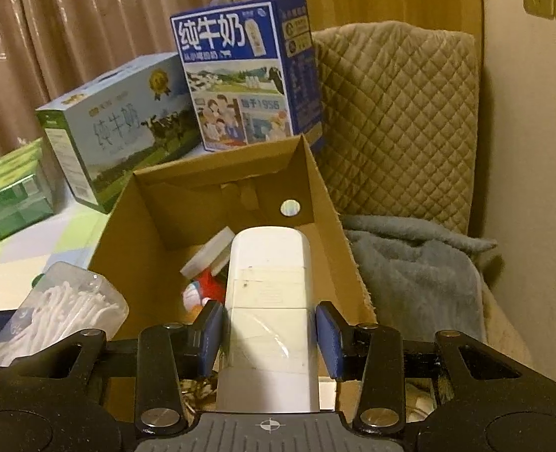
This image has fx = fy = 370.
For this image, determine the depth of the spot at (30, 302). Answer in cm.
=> 18cm
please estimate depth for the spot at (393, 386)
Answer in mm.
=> 68mm
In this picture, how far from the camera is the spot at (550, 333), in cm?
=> 64cm
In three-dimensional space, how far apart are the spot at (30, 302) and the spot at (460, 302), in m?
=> 0.69m
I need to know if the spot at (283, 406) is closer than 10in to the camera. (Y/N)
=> Y
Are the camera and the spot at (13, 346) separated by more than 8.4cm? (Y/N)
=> Y
